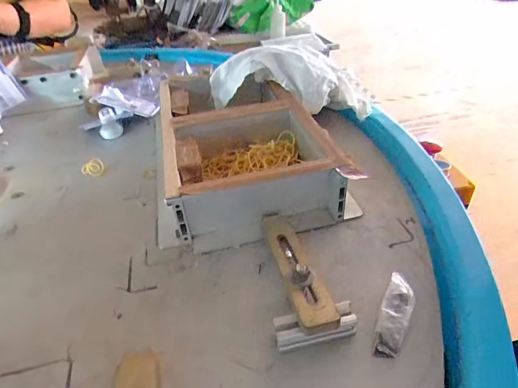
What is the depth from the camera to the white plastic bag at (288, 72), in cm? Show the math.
Opposite edges: (209, 84), (373, 98)
Actual span across the view ≈ 25.4 cm
Apparent span = sqrt((373 - 209)^2 + (98 - 84)^2) = 165 px
Focal length ≈ 360 px
Distance from the camera = focal length * actual span / apparent span = 360 * 25.4 / 165 = 55.4 cm
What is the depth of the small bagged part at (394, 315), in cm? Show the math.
Opposite edges: (399, 273), (376, 357)
Actual span across the view ≈ 7.1 cm
Apparent span = sqrt((399 - 376)^2 + (357 - 273)^2) = 87 px
Distance from the camera = focal length * actual span / apparent span = 360 * 7.1 / 87 = 29.4 cm
